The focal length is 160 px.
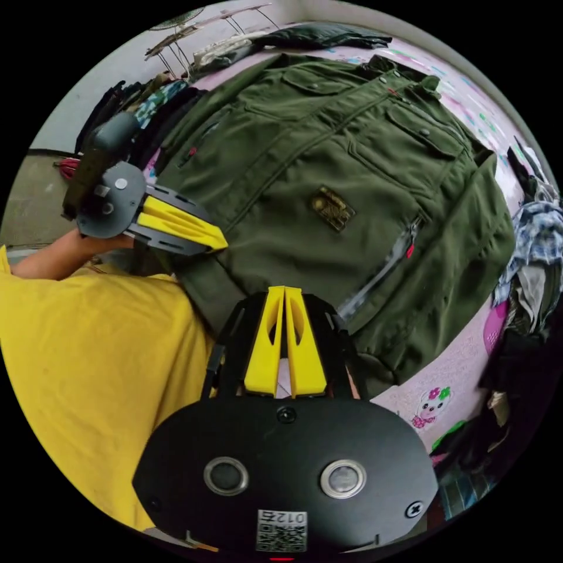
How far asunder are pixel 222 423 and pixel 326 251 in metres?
0.176

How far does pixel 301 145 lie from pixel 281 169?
0.047m

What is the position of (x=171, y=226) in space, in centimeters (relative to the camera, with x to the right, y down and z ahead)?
(-11.6, -6.3, 14.2)

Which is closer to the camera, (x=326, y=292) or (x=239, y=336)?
(x=239, y=336)

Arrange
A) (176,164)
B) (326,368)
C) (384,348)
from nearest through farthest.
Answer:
(326,368) → (384,348) → (176,164)

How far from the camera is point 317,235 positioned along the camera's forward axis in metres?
0.178

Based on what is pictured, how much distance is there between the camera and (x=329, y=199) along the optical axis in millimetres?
169

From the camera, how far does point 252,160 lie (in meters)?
0.186

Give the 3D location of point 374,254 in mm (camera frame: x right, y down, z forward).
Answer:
(103, -36, 165)

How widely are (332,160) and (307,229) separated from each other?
3.95 inches

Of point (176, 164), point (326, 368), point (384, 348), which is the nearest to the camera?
point (326, 368)

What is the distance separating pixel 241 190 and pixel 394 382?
0.336m

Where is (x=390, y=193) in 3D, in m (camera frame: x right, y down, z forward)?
(0.130, -0.111, 0.152)

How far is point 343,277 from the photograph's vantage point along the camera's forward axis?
0.579 feet

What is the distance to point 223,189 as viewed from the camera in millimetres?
204

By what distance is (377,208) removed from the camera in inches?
6.22

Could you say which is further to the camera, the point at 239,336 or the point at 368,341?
the point at 368,341

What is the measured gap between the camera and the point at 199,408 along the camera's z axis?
1.68 inches

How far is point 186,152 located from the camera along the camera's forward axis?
0.749ft

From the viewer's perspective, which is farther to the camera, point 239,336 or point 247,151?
point 247,151

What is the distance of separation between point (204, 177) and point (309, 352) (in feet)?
0.970

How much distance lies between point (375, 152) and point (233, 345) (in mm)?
270

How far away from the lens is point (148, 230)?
12.2 centimetres
